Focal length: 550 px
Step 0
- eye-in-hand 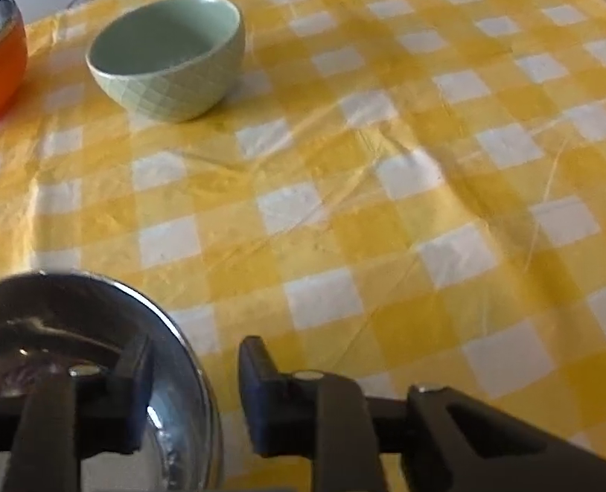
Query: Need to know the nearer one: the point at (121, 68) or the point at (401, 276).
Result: the point at (401, 276)
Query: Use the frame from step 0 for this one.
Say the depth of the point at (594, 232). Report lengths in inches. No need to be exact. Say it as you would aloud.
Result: ten inches
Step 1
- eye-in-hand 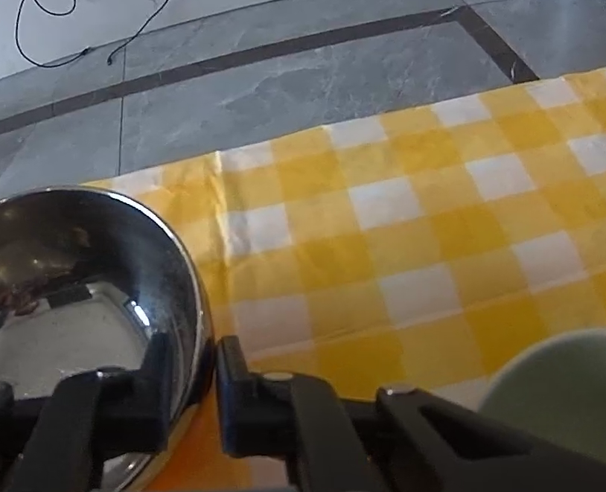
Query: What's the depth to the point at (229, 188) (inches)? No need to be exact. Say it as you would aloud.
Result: twelve inches
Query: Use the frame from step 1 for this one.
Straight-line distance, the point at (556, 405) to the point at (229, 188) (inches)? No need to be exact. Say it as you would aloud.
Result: eight inches
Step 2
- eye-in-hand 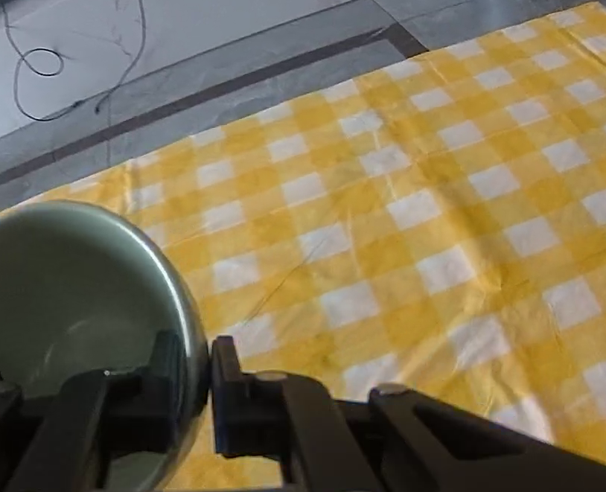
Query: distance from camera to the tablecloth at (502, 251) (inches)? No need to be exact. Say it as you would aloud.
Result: fourteen inches
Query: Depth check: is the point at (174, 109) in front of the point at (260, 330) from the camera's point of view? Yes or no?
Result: no
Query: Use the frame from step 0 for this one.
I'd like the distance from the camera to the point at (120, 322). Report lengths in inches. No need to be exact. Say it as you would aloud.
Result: seven inches
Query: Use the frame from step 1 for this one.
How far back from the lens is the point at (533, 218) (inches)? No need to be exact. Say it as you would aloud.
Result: ten inches
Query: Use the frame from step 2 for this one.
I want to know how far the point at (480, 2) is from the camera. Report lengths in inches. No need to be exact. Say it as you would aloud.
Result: fifty-four inches
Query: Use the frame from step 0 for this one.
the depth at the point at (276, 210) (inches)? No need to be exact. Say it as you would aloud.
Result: eleven inches
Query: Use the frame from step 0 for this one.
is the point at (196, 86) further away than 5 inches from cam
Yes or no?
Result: yes
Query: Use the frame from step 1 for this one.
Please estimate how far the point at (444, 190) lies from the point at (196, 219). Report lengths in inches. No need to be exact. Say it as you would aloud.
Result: five inches
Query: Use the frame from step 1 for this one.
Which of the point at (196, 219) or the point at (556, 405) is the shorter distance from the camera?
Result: the point at (556, 405)
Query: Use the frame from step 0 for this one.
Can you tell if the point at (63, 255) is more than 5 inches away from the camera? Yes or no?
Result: yes
